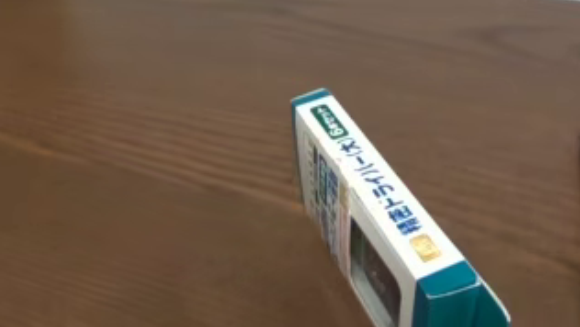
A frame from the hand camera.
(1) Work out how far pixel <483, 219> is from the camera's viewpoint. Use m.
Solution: Its depth is about 0.341 metres.
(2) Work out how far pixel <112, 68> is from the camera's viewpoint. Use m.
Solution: Its depth is about 0.474 metres.
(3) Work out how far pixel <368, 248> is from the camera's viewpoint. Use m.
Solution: Its depth is about 0.253 metres.
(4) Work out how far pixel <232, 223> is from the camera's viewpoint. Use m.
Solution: Its depth is about 0.343 metres.
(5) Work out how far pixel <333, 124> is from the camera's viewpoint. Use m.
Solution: Its depth is about 0.282 metres.
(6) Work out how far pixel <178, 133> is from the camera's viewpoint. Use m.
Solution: Its depth is about 0.408 metres.
